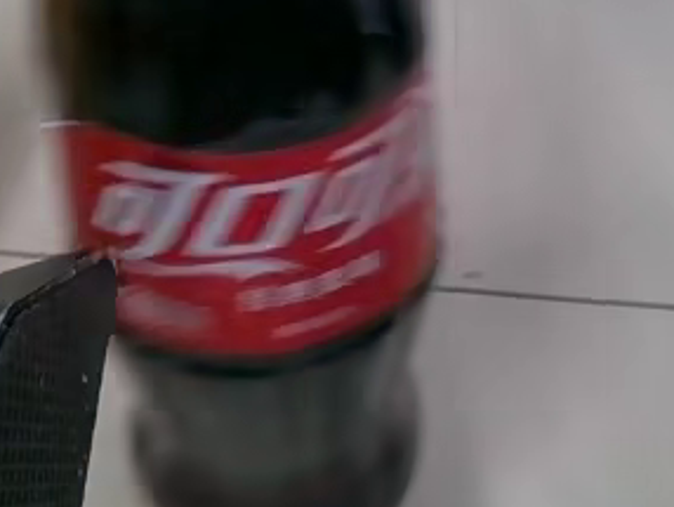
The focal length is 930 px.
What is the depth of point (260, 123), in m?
0.108
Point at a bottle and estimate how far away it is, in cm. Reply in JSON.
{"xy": [234, 20], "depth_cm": 10.3}
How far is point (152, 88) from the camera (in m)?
0.108
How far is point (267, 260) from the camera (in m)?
0.119
